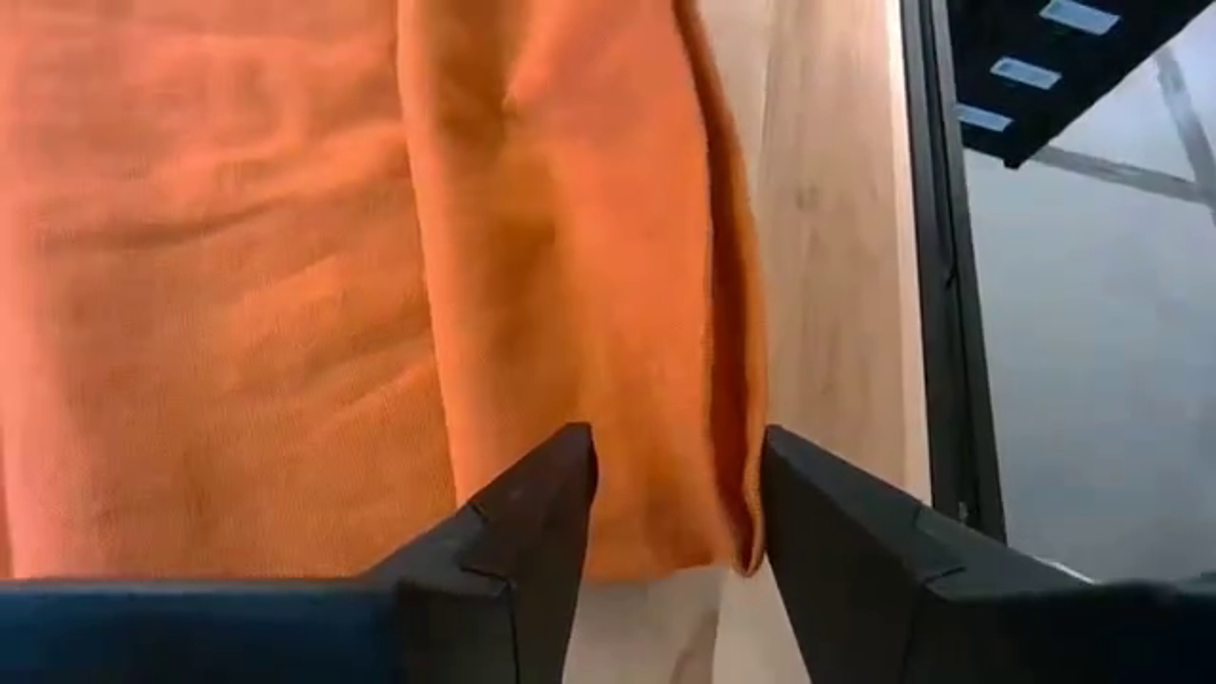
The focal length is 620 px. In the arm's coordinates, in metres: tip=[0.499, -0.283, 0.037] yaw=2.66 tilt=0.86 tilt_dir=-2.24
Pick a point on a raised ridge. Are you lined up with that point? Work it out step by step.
Raised ridge: pixel (646, 380)
Going straight down, the gripper lands at: (636, 493)
Offset right in the picture ≈ 0.001 m
Offset up in the picture ≈ 0.023 m
Picture right, in the arm's axes = (cos(yaw), sin(yaw)) = (cos(2.66), sin(2.66)) = (-0.886, 0.463)
Picture up, in the arm's axes = (-sin(yaw), cos(yaw)) = (-0.463, -0.886)
Move = offset right · picture right + offset up · picture up = 0.001 · (-0.886, 0.463) + 0.023 · (-0.463, -0.886) = (-0.012, -0.020) m
Target = tip + move = (0.499, -0.283) + (-0.012, -0.020) = (0.487, -0.303) m
Distance to move = √((-0.012)² + (-0.020)²) = 0.023 m
Lined up (within 0.02 m)? 0.023 ≥ 0.02, so no
